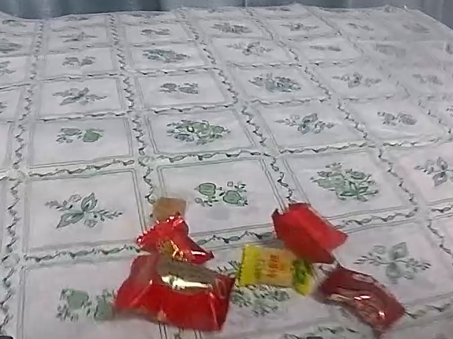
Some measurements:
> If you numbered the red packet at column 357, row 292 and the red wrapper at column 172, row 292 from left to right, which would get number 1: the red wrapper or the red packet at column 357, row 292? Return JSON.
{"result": "the red wrapper"}
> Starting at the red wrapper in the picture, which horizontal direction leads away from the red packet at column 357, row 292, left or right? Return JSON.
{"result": "left"}
